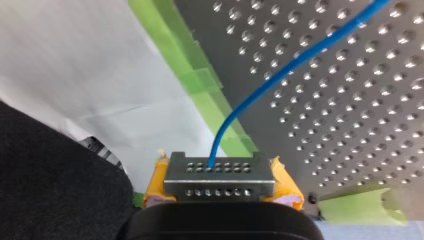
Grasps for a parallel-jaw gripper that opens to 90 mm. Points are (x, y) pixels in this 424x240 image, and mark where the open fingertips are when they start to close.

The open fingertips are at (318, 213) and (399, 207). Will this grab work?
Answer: Yes

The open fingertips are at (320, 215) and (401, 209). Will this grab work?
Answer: Yes

